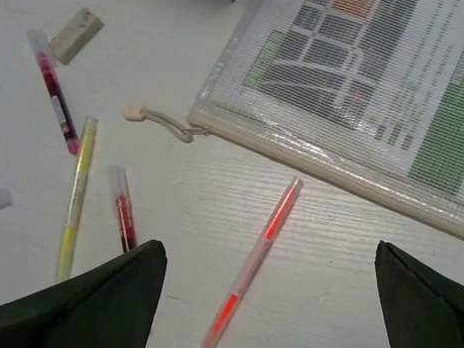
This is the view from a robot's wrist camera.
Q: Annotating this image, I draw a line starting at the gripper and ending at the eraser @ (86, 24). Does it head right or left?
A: Left
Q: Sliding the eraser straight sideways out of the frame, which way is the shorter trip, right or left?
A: Left
